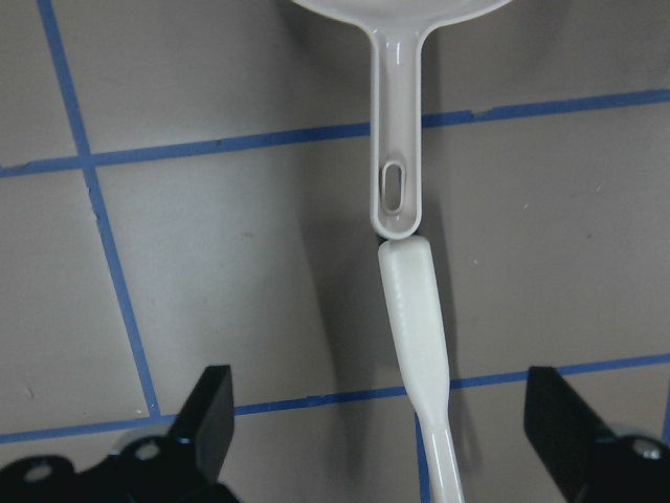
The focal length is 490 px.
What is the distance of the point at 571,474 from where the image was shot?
112mm

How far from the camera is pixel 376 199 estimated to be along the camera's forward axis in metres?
0.302

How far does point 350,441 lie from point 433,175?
0.862 ft

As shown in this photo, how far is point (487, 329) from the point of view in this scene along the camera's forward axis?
44.0cm

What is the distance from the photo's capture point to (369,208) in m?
0.399

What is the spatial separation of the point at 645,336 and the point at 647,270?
6.6cm

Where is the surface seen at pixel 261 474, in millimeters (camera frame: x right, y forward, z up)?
(-80, 474, -218)

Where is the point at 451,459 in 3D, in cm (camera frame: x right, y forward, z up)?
(8.9, 40.1, -17.2)

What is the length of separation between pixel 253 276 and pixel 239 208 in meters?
0.059

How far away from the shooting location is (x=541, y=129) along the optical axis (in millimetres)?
388

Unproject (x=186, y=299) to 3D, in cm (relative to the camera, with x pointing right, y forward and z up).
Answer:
(-13.3, 41.5, -4.2)

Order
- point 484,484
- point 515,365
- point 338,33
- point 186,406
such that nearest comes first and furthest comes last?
1. point 186,406
2. point 338,33
3. point 515,365
4. point 484,484

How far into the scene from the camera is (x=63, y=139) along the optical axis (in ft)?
1.211

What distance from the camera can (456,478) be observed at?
1.325 ft

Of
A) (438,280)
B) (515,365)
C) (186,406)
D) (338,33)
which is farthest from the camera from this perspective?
(515,365)

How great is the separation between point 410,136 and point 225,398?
0.711 feet

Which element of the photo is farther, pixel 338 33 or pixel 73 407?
pixel 73 407

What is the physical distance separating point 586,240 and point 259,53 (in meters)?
0.308

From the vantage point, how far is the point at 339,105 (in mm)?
373

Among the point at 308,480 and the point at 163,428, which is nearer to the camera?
the point at 163,428

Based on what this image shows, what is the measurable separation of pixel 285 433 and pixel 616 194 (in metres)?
0.361

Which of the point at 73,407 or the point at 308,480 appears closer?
the point at 73,407

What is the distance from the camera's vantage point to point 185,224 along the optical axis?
395mm
